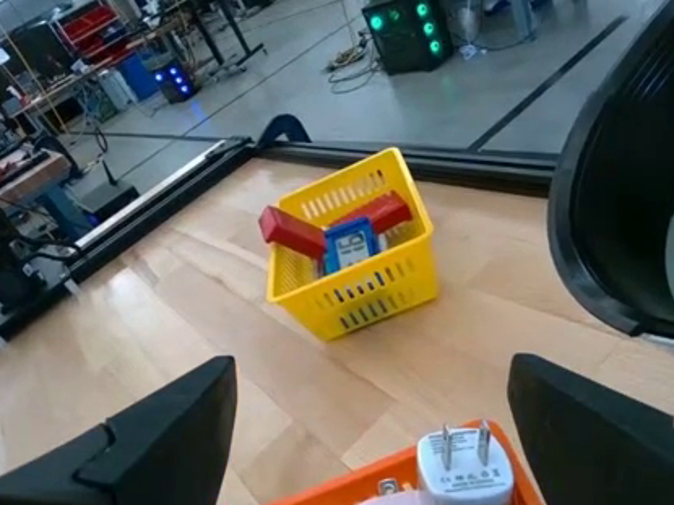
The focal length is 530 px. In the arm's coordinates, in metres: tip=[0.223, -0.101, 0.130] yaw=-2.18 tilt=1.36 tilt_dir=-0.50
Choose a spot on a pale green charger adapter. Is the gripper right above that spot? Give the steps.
Pale green charger adapter: at (465, 476)
Going straight down, the gripper lands: below the image
Error right in the image ≈ 0.000 m
Error up in the image ≈ 0.028 m
Image right, in the arm's axes = (cos(yaw), sin(yaw)) = (cos(-2.18), sin(-2.18)) = (-0.572, -0.820)
Image up, in the arm's axes = (-sin(yaw), cos(yaw)) = (0.820, -0.572)
Move = error right × image right + error up × image up = 0.000 × (-0.572, -0.820) + 0.028 × (0.820, -0.572) = (0.023, -0.016) m
New position = tip + move = (0.223, -0.101) + (0.023, -0.016) = (0.246, -0.117) m
Distance to move = √(0.023² + (-0.016)²) = 0.028 m
Lined up (within 0.02 m)? 0.028 ≥ 0.02, so no
